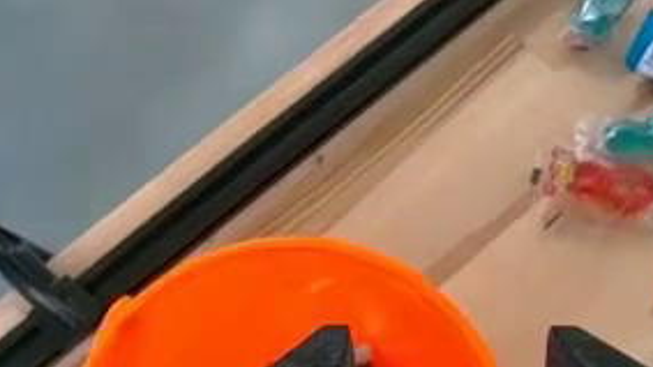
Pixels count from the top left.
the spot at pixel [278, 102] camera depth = 40.0 centimetres
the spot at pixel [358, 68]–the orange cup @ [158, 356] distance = 18.6 centimetres
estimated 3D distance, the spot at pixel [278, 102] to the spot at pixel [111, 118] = 109.8 centimetres
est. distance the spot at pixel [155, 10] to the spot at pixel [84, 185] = 37.1 centimetres
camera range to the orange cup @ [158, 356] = 26.9 centimetres
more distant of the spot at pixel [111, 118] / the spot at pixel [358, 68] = The spot at pixel [111, 118]
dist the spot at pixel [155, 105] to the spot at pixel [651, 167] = 117.5 centimetres
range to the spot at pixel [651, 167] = 35.9 centimetres
